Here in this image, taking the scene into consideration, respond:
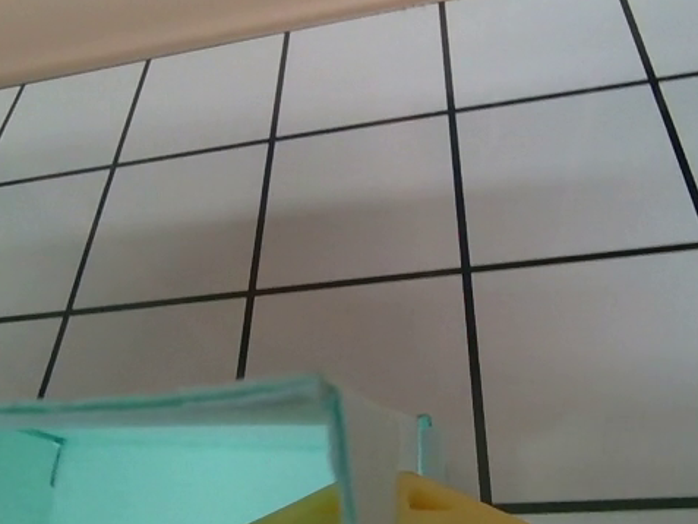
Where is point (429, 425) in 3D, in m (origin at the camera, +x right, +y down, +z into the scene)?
(0.030, 0.061, 0.212)

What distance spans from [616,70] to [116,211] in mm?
277

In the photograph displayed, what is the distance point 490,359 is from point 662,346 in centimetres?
6.4

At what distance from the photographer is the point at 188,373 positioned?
0.256m

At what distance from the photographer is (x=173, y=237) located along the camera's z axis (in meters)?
0.306

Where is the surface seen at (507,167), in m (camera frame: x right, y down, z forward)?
(0.076, -0.045, 0.278)

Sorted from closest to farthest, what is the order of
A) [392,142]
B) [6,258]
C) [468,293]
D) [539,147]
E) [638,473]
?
1. [638,473]
2. [468,293]
3. [539,147]
4. [392,142]
5. [6,258]

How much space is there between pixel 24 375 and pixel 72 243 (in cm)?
7.8

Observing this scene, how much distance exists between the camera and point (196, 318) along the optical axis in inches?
10.72

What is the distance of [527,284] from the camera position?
0.240 m

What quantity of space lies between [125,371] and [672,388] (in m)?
0.229

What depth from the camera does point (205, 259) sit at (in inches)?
11.48

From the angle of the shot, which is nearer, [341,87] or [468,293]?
[468,293]

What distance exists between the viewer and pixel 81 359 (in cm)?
27.5

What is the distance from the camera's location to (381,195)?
0.287 meters

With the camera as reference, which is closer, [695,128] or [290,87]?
[695,128]

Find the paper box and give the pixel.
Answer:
(149, 513)

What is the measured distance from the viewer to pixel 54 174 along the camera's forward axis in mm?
360
